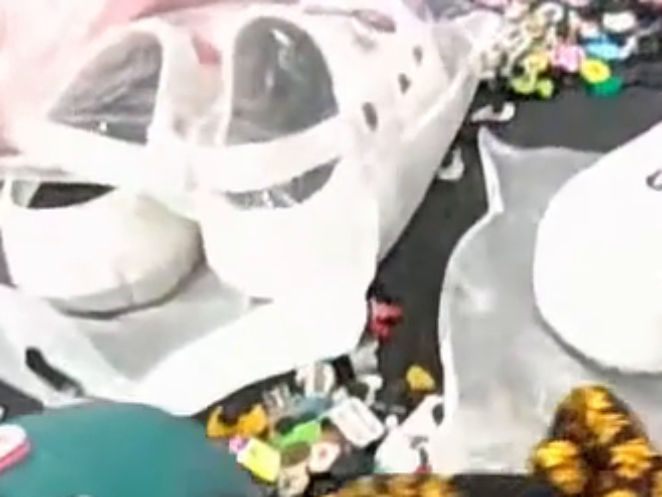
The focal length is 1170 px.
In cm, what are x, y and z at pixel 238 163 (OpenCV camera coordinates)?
(-4.8, -4.4, 61.7)

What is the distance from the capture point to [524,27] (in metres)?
0.864

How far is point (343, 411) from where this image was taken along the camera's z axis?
0.559 m

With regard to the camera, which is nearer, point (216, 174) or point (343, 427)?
point (343, 427)

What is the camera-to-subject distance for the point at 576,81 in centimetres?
82.0

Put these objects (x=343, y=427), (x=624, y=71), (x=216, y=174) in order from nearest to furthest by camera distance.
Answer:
(x=343, y=427), (x=216, y=174), (x=624, y=71)

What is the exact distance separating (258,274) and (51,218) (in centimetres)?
12.0

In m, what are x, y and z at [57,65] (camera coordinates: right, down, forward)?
(-0.165, -0.111, 0.719)

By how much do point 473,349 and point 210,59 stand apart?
0.810ft

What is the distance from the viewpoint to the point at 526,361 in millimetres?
556

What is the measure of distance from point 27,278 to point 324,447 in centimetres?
23.3

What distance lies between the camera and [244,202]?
61.9cm

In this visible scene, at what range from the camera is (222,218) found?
0.624 m

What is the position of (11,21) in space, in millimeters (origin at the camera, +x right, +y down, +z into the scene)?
(-191, -137, 716)

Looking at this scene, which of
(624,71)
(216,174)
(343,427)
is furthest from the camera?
(624,71)

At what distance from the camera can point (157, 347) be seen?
61.3 cm

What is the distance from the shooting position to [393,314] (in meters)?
0.633

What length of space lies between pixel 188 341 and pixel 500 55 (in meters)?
0.349

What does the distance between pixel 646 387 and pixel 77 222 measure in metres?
0.314

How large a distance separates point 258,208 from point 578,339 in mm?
180

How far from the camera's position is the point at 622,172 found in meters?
0.584

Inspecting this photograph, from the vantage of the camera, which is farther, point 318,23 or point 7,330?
point 318,23

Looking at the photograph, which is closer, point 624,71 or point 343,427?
point 343,427
